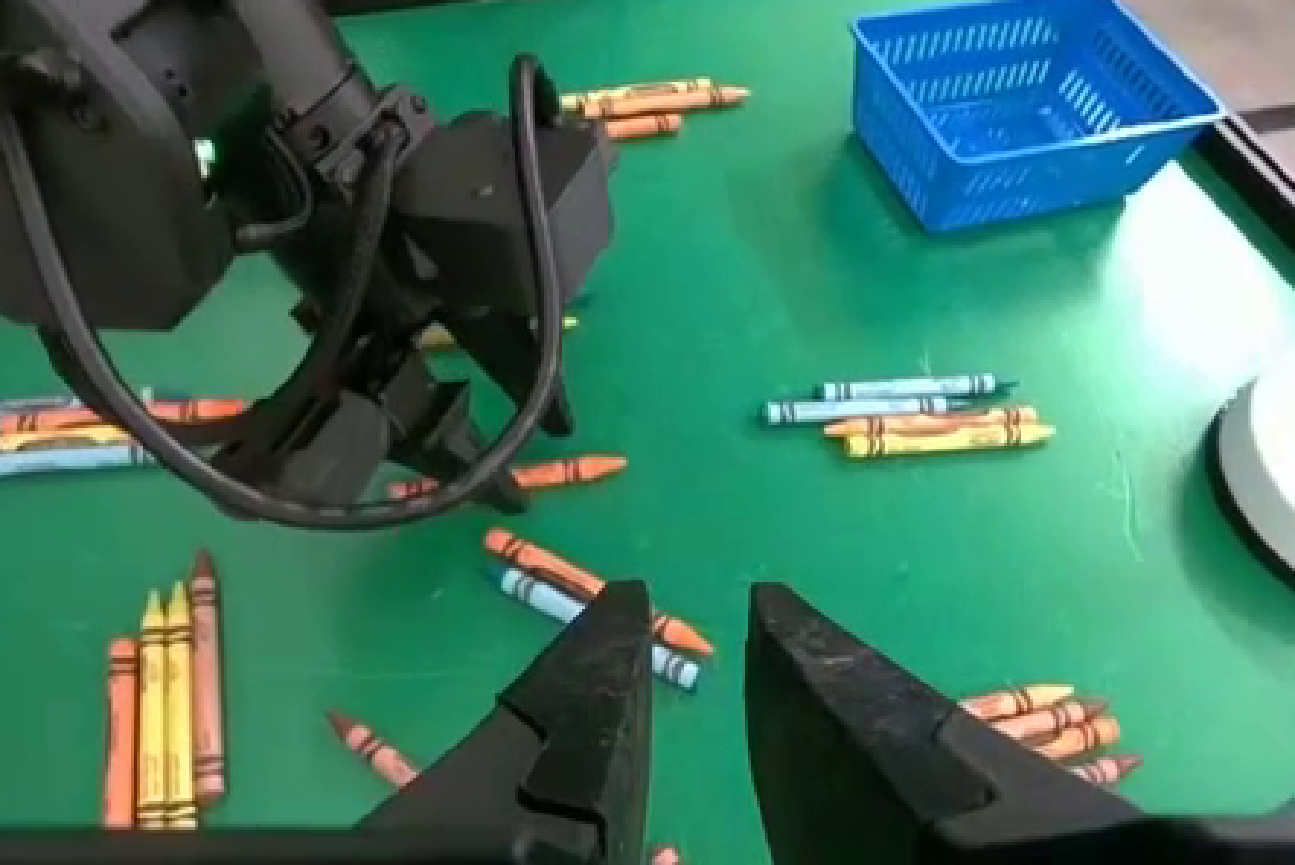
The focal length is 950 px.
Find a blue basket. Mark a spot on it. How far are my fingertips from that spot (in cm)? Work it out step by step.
Where the fingertips would meet: at (715, 633), depth ≈ 10.9 cm
Blue basket: at (1028, 103), depth ≈ 52.6 cm
Ahead = object depth - fingertip depth = 52.6 - 10.9 = 41.7 cm
Right of the fingertips ≈ 21.7 cm
Down from the fingertips ≈ -22.4 cm
Total distance = sqrt(ahead^2 + right^2 + down^2) = sqrt(41.7^2 + 21.7^2 + (-22.4)^2) = 52.1 cm
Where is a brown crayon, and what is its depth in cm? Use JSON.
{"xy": [667, 863], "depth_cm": 29.5}
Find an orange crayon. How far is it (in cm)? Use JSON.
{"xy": [510, 548], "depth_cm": 35.2}
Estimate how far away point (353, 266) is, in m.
0.26
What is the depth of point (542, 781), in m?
0.06
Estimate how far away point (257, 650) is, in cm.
33.0
